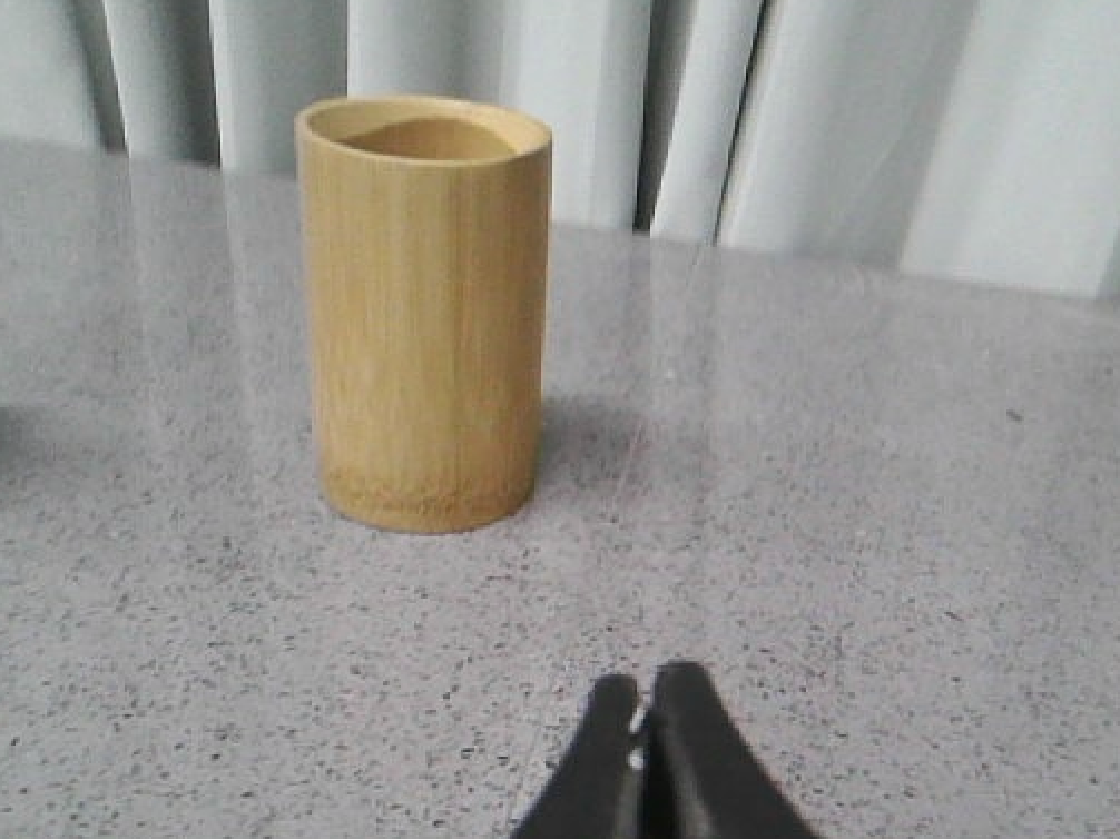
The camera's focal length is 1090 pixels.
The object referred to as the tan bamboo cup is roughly 15.0 cm long.
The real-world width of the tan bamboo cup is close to 7.7 cm.
